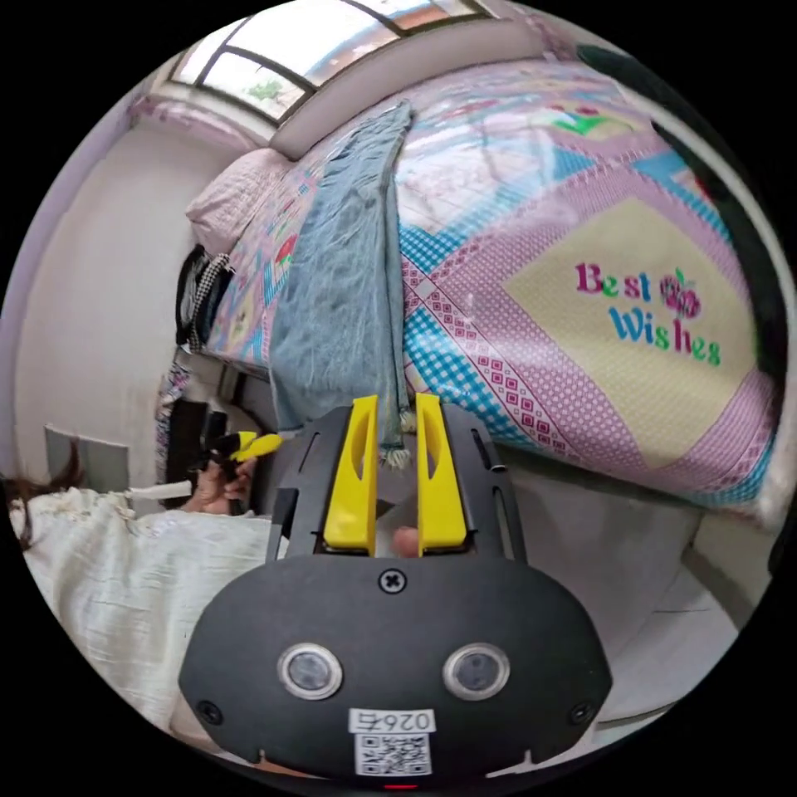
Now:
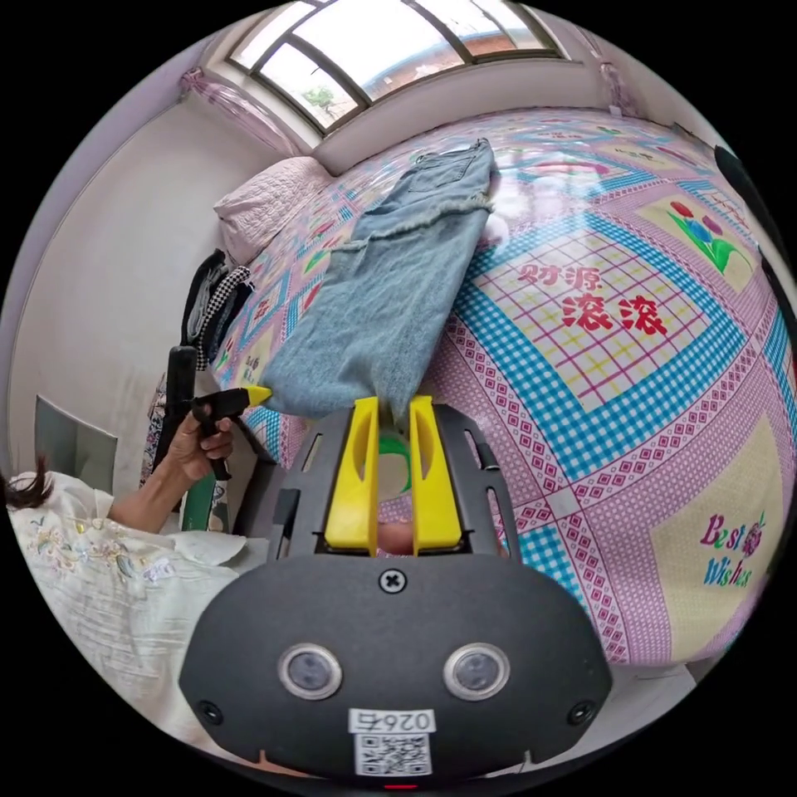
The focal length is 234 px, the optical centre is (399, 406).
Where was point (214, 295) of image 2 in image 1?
[200, 283]
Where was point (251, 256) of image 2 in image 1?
[227, 249]
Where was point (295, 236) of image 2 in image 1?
[265, 220]
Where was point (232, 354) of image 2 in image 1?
[223, 325]
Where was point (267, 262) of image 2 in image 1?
[243, 249]
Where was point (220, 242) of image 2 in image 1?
[196, 243]
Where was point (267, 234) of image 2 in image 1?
[239, 225]
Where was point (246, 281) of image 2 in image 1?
[226, 266]
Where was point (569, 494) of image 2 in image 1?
[428, 283]
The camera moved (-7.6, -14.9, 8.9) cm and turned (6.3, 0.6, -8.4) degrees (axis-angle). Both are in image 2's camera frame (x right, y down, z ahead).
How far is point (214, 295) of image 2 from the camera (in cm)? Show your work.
Same point in image 1: (200, 283)
Lens distortion: too large to triangulate
Estimated depth: about 72.5 cm
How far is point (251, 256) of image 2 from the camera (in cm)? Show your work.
Same point in image 1: (227, 249)
Lens distortion: too large to triangulate
Estimated depth: about 137.2 cm
